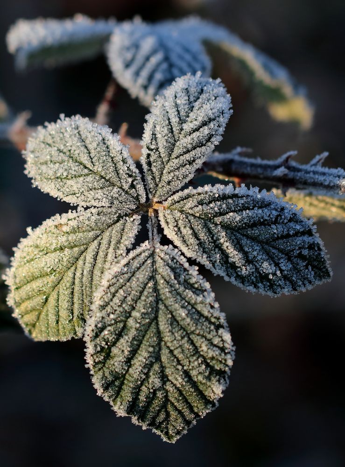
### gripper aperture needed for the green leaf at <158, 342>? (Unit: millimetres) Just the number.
49

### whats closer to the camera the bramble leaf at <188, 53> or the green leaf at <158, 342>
green leaf

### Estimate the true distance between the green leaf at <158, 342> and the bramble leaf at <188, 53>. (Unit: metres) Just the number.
0.116

